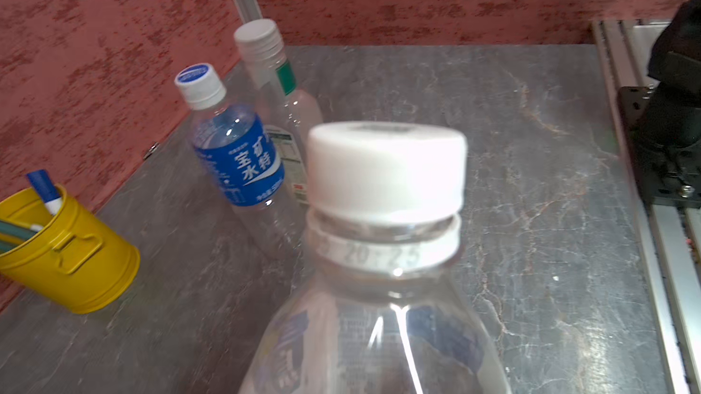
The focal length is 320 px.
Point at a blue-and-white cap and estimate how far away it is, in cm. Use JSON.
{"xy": [199, 83], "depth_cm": 24.2}
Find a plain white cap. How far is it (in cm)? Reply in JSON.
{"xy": [258, 39], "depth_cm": 28.2}
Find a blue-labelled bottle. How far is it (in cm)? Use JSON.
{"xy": [236, 152], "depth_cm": 27.1}
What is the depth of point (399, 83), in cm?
57.8
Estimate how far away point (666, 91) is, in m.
0.36
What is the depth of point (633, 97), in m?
0.45
